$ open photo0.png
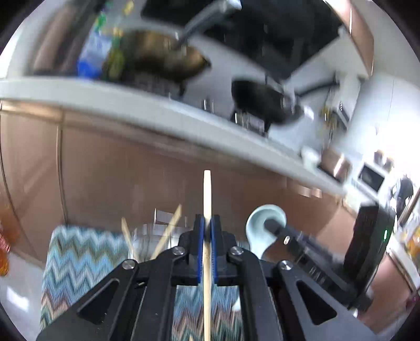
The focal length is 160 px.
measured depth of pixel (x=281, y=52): 61.0 centimeters.
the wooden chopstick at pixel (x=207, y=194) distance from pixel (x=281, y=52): 92.8 centimeters.
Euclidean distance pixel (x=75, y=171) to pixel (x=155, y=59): 35.9 centimeters.
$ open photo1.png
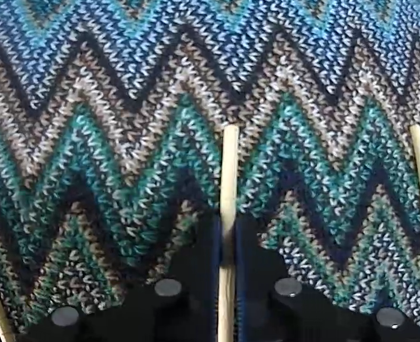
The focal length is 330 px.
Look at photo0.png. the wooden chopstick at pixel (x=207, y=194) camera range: 12.0 centimeters.
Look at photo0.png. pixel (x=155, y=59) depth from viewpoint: 35.2 centimeters.
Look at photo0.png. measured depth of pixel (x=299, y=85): 87.5 centimeters.
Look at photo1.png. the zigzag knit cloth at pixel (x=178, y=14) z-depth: 13.0 centimeters.
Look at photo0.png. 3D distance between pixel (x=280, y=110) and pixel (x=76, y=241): 72.0 centimeters.
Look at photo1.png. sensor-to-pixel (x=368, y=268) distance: 12.5 centimeters.
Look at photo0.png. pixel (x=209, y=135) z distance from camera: 29.7 centimeters.
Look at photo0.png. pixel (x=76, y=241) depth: 27.0 centimeters.
